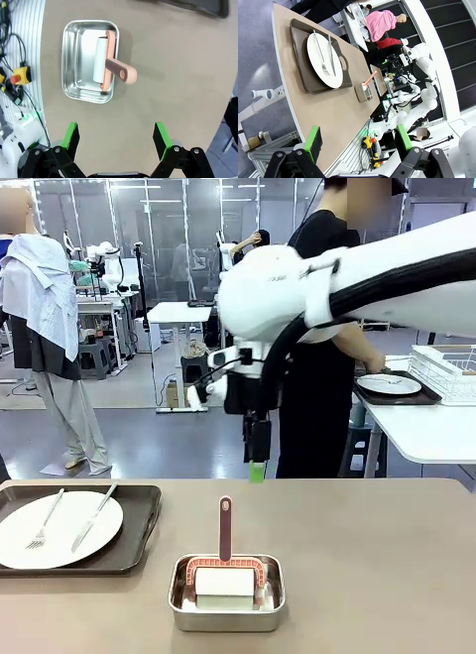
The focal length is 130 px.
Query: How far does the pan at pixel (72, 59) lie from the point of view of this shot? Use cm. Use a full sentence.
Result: The range from the camera to the pan at pixel (72, 59) is 32.9 cm.
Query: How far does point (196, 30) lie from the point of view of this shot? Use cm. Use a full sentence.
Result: The range from the camera to point (196, 30) is 27.7 cm.
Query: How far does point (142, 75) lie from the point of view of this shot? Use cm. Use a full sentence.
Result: The range from the camera to point (142, 75) is 33.3 cm.
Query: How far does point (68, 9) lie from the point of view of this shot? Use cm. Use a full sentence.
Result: The range from the camera to point (68, 9) is 30.0 cm.
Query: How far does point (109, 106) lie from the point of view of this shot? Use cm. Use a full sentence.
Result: The range from the camera to point (109, 106) is 37.1 cm.
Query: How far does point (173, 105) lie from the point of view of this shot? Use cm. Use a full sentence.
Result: The range from the camera to point (173, 105) is 34.5 cm.
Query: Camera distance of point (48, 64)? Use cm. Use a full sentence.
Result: The camera is separated from point (48, 64) by 35.6 cm.
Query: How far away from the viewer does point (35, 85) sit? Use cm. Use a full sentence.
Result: The picture puts point (35, 85) at a depth of 55.6 cm.
